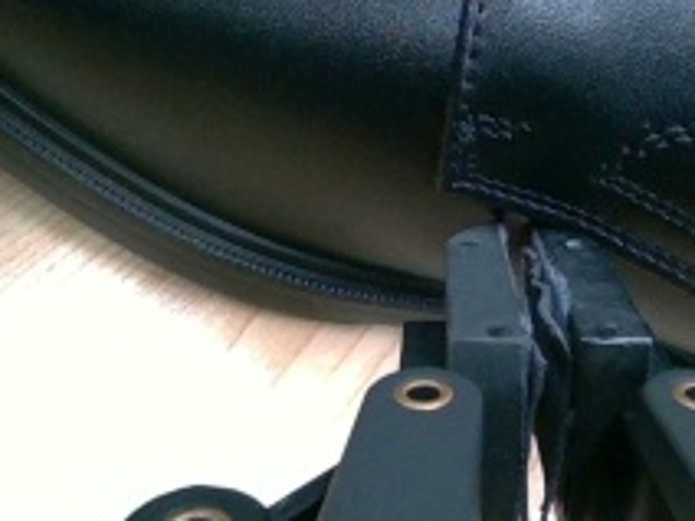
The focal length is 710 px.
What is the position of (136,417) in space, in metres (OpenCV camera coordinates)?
(-0.036, 0.027, 0.129)

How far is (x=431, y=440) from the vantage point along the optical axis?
0.065 metres

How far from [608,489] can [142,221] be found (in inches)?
3.72

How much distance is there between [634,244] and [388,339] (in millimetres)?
57

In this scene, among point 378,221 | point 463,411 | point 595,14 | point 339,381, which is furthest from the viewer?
point 339,381

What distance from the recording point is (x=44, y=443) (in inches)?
4.88

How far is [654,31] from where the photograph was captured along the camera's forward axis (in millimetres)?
90

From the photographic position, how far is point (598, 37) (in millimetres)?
91

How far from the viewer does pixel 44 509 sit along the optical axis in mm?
120

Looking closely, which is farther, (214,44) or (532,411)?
(214,44)

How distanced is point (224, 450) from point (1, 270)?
0.050m

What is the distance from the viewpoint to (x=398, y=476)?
6.1 cm

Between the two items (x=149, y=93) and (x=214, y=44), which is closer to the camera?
(x=214, y=44)

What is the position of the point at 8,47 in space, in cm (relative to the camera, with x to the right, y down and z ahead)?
(-5.4, -3.5, 12.5)

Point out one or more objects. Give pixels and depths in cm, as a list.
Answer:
- shoe (670, 63): 9.0 cm

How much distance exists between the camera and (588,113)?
0.304 ft

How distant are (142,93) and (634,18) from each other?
0.267 feet

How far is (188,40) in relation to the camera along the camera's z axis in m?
0.104
